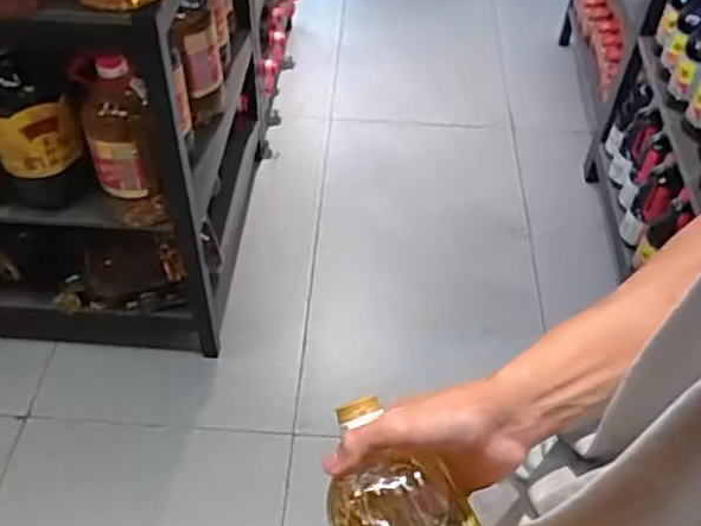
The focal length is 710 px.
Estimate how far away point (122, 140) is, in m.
1.204
